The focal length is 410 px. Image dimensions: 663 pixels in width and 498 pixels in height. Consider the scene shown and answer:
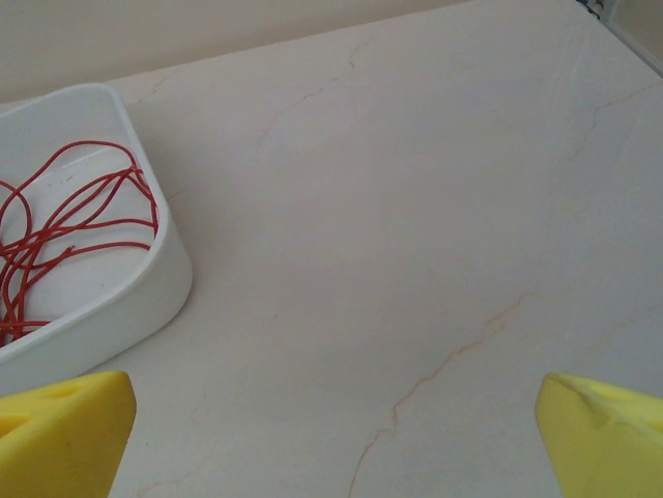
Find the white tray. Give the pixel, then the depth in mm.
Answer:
(123,312), 223 mm

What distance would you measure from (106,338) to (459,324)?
0.20 metres

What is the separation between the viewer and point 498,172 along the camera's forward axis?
11.82 inches

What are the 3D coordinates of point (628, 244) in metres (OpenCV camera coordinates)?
(0.185, -0.003, 0.250)

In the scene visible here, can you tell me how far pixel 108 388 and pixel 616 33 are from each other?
49.0 cm

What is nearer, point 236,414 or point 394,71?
point 236,414

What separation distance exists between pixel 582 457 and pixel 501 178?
24.8cm

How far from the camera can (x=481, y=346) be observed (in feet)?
0.75

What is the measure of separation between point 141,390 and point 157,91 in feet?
1.09

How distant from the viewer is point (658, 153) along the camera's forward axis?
28.8cm

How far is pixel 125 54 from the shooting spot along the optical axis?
467 millimetres

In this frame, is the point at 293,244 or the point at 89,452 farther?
the point at 293,244

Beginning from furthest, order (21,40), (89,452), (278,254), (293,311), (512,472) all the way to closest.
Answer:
(21,40), (278,254), (293,311), (512,472), (89,452)

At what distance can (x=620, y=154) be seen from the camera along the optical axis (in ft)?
0.96

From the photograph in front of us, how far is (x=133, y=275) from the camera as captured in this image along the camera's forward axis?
21.3 centimetres

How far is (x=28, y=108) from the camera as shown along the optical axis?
0.34 m

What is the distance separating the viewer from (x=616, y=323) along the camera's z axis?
223mm

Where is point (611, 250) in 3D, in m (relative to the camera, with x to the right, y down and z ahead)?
(0.174, 0.001, 0.249)
